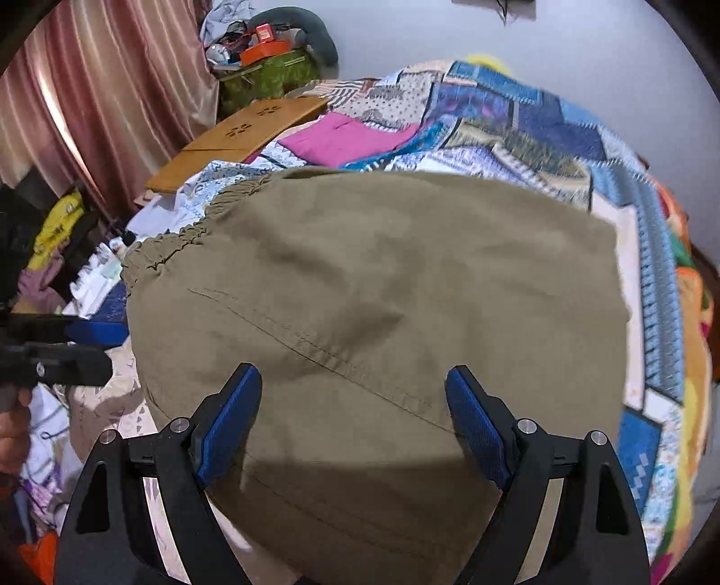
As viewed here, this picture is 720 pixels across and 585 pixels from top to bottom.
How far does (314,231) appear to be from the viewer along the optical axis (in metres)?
0.157

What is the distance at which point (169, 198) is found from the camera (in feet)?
2.051

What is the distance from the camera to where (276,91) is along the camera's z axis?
1131mm

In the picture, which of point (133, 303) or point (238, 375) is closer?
point (238, 375)

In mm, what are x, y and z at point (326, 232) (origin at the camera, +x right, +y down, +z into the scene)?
(-15, -38, 157)

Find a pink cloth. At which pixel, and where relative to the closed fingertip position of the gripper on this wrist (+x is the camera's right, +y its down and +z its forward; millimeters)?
[342, 137], offset (-18, -324, 307)

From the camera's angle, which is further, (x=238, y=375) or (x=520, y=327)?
(x=520, y=327)

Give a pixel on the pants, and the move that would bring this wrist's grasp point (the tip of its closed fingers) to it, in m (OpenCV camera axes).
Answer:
(383, 293), offset (0.014, -0.039, 0.003)

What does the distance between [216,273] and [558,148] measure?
0.580 m

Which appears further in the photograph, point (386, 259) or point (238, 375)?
point (386, 259)

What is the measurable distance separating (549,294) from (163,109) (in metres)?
1.788

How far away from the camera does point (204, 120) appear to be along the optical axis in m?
1.217

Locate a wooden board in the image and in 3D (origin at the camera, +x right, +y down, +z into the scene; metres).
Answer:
[243,131], at (-0.290, -0.449, 0.605)

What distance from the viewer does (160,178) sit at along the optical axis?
22.04 inches

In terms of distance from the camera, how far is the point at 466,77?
476 millimetres

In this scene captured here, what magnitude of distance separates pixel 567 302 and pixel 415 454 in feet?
0.436

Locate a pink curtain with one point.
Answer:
(99, 104)

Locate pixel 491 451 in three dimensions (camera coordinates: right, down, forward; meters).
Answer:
(0.040, 0.044, 0.063)

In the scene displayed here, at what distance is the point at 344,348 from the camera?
0.117 meters

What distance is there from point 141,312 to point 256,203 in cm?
10.6

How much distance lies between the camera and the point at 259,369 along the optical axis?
0.112m
